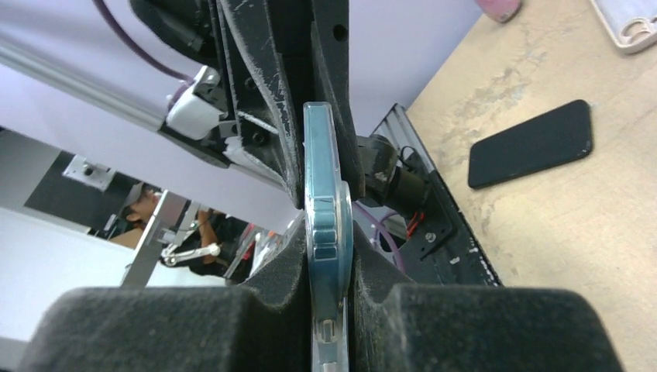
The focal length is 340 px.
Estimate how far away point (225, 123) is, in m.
0.206
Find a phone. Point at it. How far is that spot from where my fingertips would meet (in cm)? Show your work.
Where the fingertips would meet: at (331, 226), depth ≈ 15.0 cm
Phone: at (546, 142), depth ≈ 36.6 cm
Ahead = object depth - fingertip depth = 36.6 - 15.0 = 21.6 cm
Right of the fingertips ≈ 23.4 cm
Down from the fingertips ≈ -6.9 cm
Straight-line distance = √(ahead² + right² + down²) = √(21.6² + 23.4² + (-6.9)²) = 32.6 cm
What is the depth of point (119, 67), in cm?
66.1
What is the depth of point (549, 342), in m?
0.031
